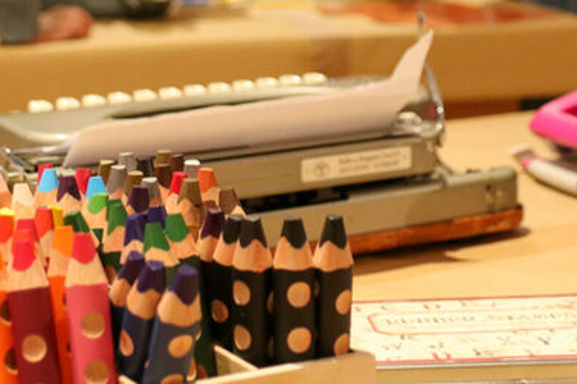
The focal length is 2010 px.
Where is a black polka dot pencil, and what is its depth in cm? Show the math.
Pixel: (251, 293)
Edges: (251, 217), (254, 364)
Span in pixels = sqrt((254 - 251)^2 + (364 - 217)^2) = 147 px
Real span: about 6.4 cm
Distance = focal length * real span / span in pixels = 2010 * 6.4 / 147 = 87.5 cm
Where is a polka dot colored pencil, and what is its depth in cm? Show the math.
Pixel: (194, 262)
Edges: (176, 214), (212, 375)
Span in pixels = sqrt((212 - 176)^2 + (375 - 214)^2) = 165 px
Real span: about 7.3 cm
Distance = focal length * real span / span in pixels = 2010 * 7.3 / 165 = 88.9 cm
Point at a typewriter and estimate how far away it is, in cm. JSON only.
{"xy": [284, 169], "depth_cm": 117.2}
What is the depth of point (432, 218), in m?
1.211
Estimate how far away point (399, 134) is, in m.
1.222
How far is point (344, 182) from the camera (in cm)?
119.2
